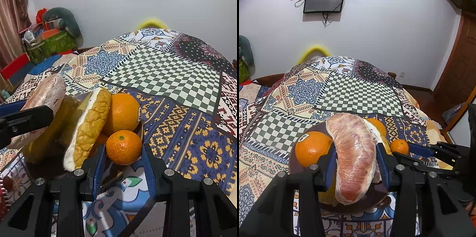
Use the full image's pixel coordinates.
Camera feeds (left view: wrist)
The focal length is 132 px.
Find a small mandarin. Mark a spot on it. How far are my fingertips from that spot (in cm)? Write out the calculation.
Where the fingertips would meet: at (123, 152), depth ≈ 12.9 cm
Small mandarin: at (124, 149), depth ≈ 10.8 cm
Ahead = object depth - fingertip depth = 10.8 - 12.9 = -2.1 cm
Right of the fingertips ≈ 0.1 cm
Down from the fingertips ≈ -0.8 cm
Straight-line distance = √(ahead² + right² + down²) = √((-2.1)² + 0.1² + (-0.8)²) = 2.2 cm
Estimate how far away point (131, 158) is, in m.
0.110
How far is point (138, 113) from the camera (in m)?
0.162
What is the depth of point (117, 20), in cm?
112.6
